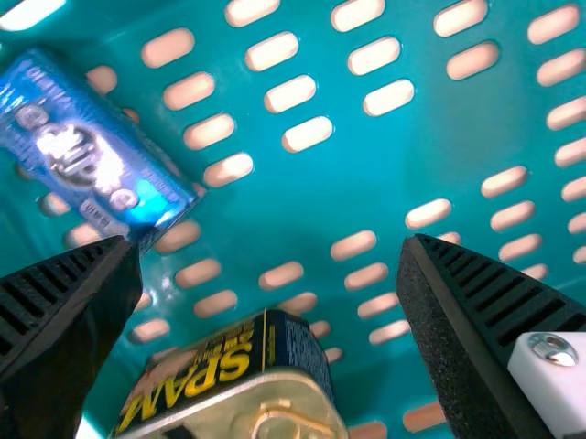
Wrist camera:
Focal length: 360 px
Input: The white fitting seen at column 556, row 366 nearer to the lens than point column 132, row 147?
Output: yes
